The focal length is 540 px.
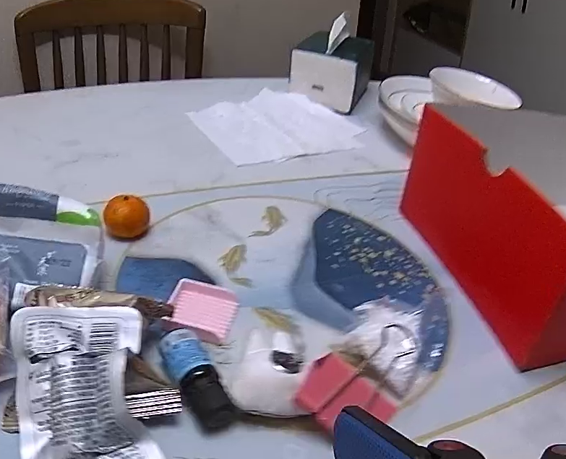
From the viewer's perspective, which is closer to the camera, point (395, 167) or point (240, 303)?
point (240, 303)

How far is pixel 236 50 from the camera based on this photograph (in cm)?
141.4

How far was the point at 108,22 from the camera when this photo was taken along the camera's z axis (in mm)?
1183

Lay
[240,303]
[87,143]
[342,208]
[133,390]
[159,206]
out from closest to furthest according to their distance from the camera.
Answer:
[133,390] → [240,303] → [159,206] → [342,208] → [87,143]

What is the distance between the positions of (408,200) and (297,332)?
196 mm

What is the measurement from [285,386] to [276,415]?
0.68 inches

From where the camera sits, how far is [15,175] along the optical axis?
481mm

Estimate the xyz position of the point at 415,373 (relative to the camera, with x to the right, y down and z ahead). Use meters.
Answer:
(0.089, 0.091, 0.338)

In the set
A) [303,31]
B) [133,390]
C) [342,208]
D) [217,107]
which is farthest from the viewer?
[303,31]

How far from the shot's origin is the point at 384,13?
3186 mm

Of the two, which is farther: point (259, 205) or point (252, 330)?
point (259, 205)

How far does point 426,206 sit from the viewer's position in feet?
1.518

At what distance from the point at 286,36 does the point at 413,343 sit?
1.275 m

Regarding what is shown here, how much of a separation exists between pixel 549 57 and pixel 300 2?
1.393 metres

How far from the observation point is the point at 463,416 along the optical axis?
312 mm

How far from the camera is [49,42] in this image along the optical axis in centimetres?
117.8

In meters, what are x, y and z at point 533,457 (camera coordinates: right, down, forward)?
(0.164, 0.133, 0.291)

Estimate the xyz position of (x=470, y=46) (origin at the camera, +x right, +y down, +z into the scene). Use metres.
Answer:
(1.020, -0.961, 2.634)

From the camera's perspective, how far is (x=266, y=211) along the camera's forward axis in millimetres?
473

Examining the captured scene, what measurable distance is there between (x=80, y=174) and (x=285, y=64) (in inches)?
43.57

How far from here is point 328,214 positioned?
485 mm

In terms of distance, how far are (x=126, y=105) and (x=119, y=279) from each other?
34.1 cm

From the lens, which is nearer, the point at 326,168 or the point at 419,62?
the point at 326,168
